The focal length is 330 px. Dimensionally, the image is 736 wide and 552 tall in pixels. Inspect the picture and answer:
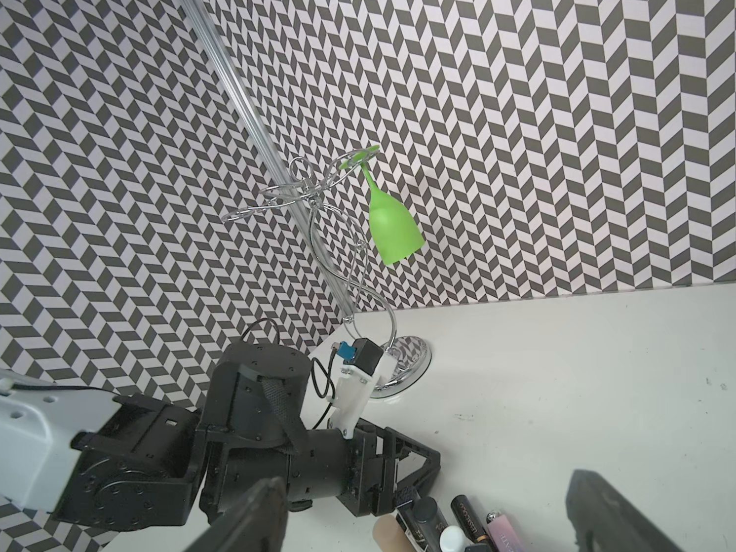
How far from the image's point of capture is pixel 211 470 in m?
0.24

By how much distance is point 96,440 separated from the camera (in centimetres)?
21.3

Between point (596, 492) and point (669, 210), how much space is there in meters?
0.52

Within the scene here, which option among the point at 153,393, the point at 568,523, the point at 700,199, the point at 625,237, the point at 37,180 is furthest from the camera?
the point at 153,393

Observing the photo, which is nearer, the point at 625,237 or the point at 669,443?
the point at 669,443

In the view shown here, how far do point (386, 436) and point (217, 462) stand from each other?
0.492 feet

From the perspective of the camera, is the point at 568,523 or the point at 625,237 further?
the point at 625,237

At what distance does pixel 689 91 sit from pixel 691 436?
0.37m

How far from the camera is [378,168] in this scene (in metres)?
0.68

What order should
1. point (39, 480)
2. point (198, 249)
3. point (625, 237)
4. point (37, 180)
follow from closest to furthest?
point (39, 480)
point (625, 237)
point (37, 180)
point (198, 249)

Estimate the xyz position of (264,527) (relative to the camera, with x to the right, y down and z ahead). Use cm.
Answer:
(-2.6, 5.9, 8.2)

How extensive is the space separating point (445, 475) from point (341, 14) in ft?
2.19

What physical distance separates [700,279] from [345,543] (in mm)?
572

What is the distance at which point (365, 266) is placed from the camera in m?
0.81

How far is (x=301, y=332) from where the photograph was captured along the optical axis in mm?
895

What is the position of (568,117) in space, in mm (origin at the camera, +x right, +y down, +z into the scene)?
(283, -209, 449)

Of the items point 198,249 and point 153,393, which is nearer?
point 153,393

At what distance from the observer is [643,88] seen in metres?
0.39

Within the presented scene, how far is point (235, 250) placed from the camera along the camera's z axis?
0.79 m

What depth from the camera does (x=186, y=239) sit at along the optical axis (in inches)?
28.54

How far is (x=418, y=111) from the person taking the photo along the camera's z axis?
22.71 inches

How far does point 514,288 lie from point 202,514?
61.9 centimetres

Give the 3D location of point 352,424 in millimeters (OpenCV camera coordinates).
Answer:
(-13, 133, 310)
